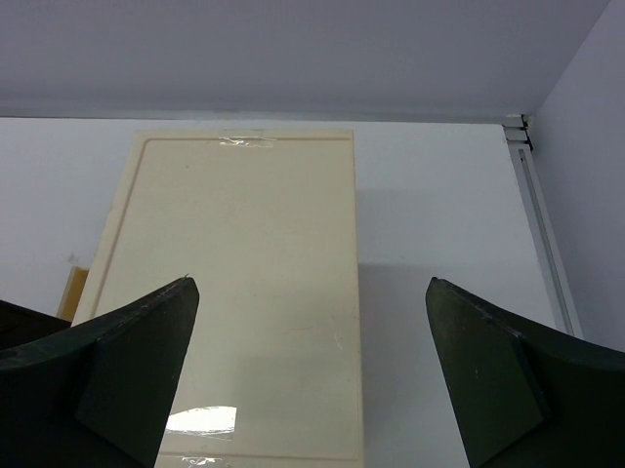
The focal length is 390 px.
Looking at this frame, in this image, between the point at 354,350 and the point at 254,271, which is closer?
the point at 354,350

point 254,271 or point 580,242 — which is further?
point 580,242

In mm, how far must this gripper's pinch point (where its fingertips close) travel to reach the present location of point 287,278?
89

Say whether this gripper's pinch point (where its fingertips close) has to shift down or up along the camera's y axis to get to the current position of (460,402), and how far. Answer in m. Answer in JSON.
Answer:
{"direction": "down", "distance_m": 0.030}

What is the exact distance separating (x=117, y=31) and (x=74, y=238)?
0.29 meters

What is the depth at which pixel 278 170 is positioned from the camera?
0.908 ft

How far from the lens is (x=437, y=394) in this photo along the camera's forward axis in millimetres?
420

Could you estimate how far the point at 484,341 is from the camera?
9.7cm

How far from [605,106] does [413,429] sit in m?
0.45

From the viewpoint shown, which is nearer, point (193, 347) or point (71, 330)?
point (71, 330)

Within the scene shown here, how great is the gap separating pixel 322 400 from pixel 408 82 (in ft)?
1.69

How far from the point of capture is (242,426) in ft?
0.65

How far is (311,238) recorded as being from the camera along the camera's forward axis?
25.0 centimetres

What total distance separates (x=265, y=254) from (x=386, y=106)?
46.6 centimetres

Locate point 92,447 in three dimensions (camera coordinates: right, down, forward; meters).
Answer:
(-0.046, 0.046, 0.081)

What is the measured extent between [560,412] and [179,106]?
675 mm

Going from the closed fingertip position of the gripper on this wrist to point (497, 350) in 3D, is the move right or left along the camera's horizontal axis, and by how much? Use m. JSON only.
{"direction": "right", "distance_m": 0.045}

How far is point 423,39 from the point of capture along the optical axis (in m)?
0.52

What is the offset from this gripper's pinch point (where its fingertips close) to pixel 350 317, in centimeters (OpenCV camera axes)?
(2.4, 2.9, 7.5)

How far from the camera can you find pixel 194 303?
0.484 ft

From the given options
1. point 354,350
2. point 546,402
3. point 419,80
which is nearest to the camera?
point 546,402

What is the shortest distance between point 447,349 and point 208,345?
14.2 centimetres

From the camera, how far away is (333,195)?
26.5cm

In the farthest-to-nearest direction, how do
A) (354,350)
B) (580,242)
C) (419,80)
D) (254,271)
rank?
(419,80), (580,242), (254,271), (354,350)

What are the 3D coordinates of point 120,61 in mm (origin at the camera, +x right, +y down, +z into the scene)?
(-283, -257, 572)

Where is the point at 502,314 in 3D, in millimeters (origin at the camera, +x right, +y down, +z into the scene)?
(51, 22, 100)

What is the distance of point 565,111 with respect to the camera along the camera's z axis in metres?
0.54
